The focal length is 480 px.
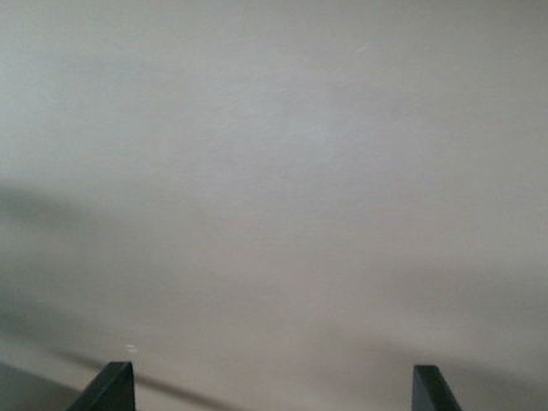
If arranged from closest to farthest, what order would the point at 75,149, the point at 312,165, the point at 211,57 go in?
the point at 312,165
the point at 211,57
the point at 75,149

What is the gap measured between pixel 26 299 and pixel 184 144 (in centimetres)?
20.4

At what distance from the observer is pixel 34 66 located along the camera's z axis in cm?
42.6

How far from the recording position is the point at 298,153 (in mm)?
342

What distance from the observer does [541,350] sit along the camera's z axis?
28.8 cm

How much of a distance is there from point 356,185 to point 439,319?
0.106 m

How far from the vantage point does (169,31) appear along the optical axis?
378 mm

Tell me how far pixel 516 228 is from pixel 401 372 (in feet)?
0.404

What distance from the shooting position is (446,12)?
306 mm

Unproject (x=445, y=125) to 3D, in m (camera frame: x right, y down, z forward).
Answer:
(0.114, -0.053, 0.307)

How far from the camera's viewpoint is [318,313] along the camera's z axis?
13.35 inches

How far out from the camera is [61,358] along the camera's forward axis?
41.7cm

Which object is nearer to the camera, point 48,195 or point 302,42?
point 302,42

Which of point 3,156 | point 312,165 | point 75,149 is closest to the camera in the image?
point 312,165

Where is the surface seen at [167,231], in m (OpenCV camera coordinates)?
(-0.083, 0.020, 0.380)

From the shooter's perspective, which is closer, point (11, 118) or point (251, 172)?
point (251, 172)

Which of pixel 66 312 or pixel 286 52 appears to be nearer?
pixel 286 52

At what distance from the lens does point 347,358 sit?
33.2 centimetres

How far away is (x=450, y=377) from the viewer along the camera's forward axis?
1.010 feet

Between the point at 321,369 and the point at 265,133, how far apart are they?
17.6cm

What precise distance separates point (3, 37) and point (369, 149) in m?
0.346

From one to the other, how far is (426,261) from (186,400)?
214 mm

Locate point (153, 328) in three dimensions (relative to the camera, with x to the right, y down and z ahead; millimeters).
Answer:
(-95, 97, 385)
